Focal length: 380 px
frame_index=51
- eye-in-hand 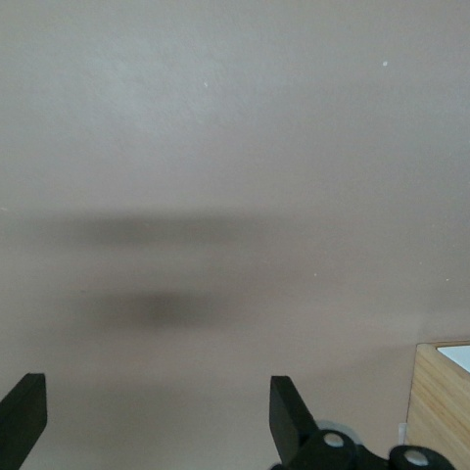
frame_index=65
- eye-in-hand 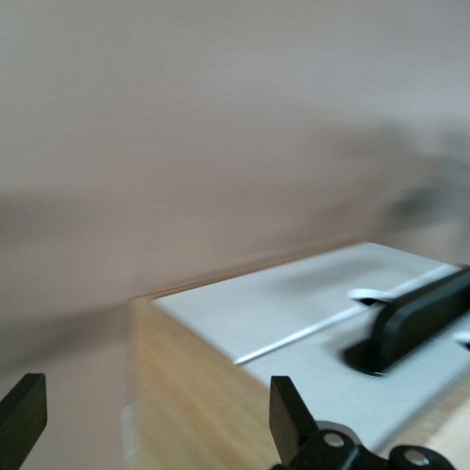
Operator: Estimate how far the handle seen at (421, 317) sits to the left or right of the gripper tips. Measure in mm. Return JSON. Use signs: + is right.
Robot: {"right_mm": 164}
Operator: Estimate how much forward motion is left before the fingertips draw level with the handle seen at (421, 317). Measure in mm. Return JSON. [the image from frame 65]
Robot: {"answer_mm": 79}
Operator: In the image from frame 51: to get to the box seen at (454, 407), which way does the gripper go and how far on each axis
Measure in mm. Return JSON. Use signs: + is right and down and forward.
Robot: {"right_mm": 279, "down_mm": 123, "forward_mm": 199}
